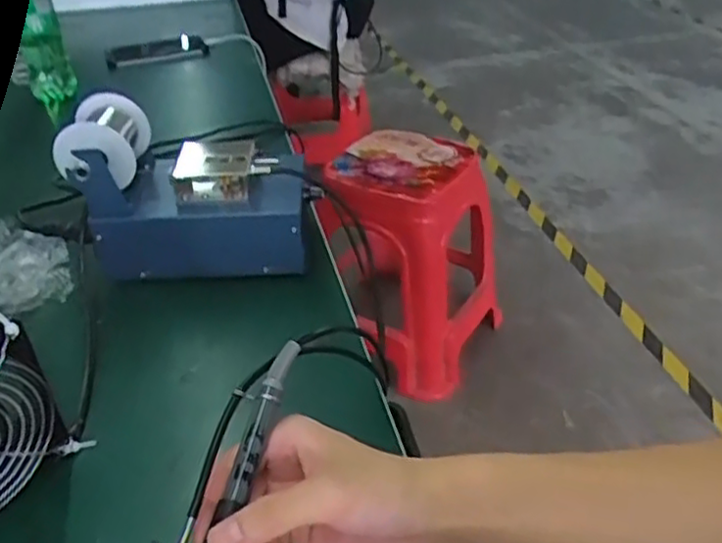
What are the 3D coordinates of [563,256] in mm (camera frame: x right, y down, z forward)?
(572, -43, 1964)

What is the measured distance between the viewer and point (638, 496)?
0.365 m

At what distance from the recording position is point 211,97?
4.027ft

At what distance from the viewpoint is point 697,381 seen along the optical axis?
1568mm

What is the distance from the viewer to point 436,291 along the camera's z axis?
1.431 m

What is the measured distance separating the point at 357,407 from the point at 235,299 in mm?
198

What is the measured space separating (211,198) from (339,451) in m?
0.321

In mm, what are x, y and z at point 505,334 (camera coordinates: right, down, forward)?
(340, 148, 1632)

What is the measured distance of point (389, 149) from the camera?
4.831 ft

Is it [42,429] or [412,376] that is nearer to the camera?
[42,429]

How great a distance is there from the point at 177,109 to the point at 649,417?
1.102 metres

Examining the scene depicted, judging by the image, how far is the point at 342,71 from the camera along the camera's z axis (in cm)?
208.1

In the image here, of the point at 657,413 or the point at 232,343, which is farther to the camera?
the point at 657,413

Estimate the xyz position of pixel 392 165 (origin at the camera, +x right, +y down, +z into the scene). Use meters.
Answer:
(0.064, -0.218, 1.429)

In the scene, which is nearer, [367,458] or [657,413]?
[367,458]

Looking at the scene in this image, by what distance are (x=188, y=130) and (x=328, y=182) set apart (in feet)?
0.956

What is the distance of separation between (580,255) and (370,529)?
1.774 m

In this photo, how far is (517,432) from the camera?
1489 millimetres

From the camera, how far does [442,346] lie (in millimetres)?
1488

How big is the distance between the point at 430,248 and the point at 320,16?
801 mm

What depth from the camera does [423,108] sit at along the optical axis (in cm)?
282.7

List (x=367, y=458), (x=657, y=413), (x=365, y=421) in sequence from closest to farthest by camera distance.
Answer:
(x=367, y=458) → (x=365, y=421) → (x=657, y=413)

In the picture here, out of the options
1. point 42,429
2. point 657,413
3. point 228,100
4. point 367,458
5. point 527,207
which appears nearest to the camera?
point 367,458
